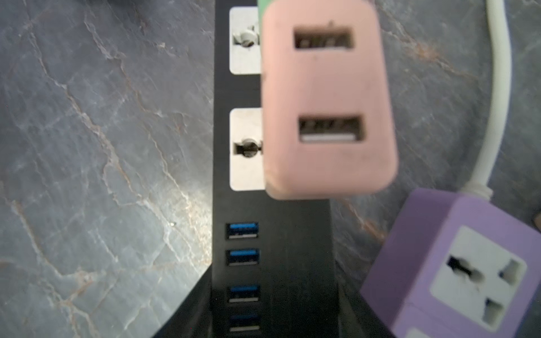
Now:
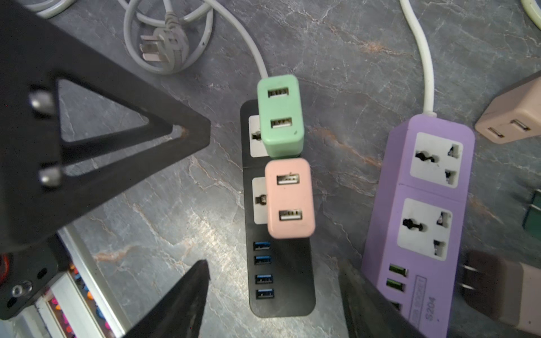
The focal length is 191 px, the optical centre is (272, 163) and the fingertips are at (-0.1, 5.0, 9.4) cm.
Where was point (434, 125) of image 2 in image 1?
[490, 220]
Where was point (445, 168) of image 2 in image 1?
[488, 295]
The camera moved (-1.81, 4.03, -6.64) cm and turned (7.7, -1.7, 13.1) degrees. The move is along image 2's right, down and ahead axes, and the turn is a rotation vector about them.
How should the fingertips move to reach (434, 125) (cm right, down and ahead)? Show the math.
In image 1: (490, 220)
Lens distortion: small
Without the rotation = (490, 220) rotated by (-7.7, 1.7, -13.1) degrees = (522, 195)
Shift in x = 522 - 434 = 88 px
Pixels from centre = 522 - 272 = 250 px
Depth = (focal length * move right - pixels from centre * move ahead) / shift = (191 * (-1.81) - 250 * (-6.64)) / 88 = (-345.71 - (-1660)) / 88 = 1314.29 / 88 = 14.9 cm
Right of the camera ≈ 12.7 cm
Down from the camera ≈ -2.7 cm
From the fingertips = (right, down, depth) - fingertips = (12.7, -2.7, 14.9) - (-0.1, 5.0, 9.4) = (12.8, -7.7, 5.5) cm
Between the fingers? no
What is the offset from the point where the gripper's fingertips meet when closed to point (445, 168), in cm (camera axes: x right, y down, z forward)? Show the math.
In image 1: (488, 295)
Lens distortion: small
Without the rotation = (488, 295) rotated by (-7.7, 1.7, -13.1) degrees = (554, 280)
Shift in y = 280 - 168 = 112 px
Pixels from centre = 280 - 163 = 117 px
Depth = (focal length * move down - pixels from centre * move ahead) / shift = (191 * 4.03 - 117 * (-6.64)) / 112 = (769.73 - (-776.88)) / 112 = 1546.61 / 112 = 13.8 cm
Right of the camera = (x - centre x) * depth / focal length = (445 - 272) * 13.8 / 191 = 12.5 cm
Down from the camera = (y - centre y) * depth / focal length = (168 - 163) * 13.8 / 191 = 0.4 cm
From the fingertips = (right, down, depth) - fingertips = (12.5, 0.4, 13.8) - (-0.1, 5.0, 9.4) = (12.6, -4.6, 4.4) cm
Between the fingers? no
